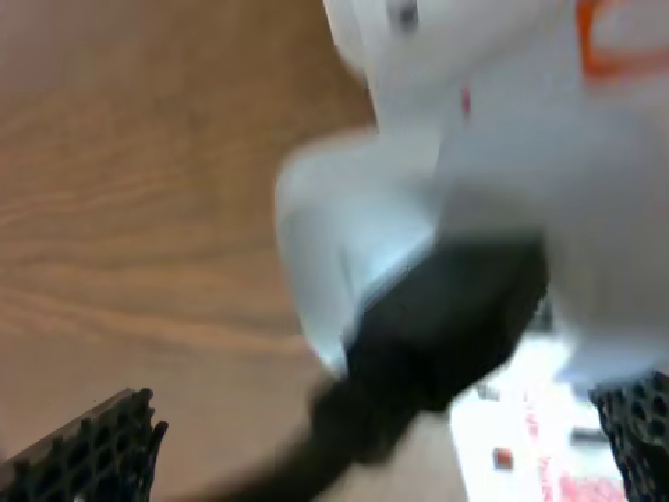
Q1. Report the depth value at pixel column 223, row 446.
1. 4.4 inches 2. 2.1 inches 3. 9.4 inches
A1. 3

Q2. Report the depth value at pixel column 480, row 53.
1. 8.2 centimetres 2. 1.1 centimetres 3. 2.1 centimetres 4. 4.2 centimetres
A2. 1

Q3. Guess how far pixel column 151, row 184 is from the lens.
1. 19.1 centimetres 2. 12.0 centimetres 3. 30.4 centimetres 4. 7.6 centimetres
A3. 1

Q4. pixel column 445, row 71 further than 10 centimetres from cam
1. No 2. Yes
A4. 1

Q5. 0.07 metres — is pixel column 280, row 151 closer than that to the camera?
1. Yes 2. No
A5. 2

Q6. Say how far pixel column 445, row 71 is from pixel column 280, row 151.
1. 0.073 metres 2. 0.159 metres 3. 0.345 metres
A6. 1

